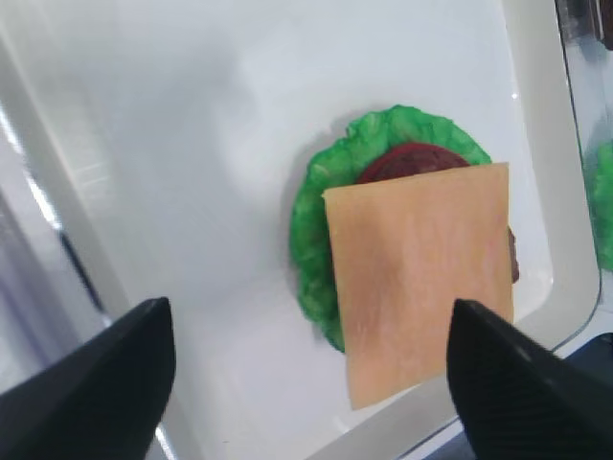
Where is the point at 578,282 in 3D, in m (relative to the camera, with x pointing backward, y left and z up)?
(-0.278, -0.159, -0.043)

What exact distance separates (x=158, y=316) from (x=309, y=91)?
13.0 centimetres

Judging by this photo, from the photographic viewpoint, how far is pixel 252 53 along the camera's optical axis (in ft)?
0.641

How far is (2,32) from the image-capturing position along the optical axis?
0.158m

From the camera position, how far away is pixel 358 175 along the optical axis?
0.639ft

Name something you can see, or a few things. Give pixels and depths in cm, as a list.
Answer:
- cheese (422,277): 18.3 cm

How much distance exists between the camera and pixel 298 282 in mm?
218

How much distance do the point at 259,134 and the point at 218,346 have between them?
9.4 cm

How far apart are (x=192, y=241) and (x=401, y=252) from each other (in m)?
0.085

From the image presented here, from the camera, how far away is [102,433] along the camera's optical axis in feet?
0.273

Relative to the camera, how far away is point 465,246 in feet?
0.622

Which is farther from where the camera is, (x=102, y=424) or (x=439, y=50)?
(x=439, y=50)

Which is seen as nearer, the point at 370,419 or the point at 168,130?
the point at 168,130

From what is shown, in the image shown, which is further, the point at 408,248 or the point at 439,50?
the point at 439,50

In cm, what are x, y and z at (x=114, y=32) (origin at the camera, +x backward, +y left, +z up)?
(-17.4, 7.1, 6.5)

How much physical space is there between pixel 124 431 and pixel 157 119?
12.3 centimetres

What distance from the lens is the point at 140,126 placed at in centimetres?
18.2

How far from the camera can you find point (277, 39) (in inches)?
7.83
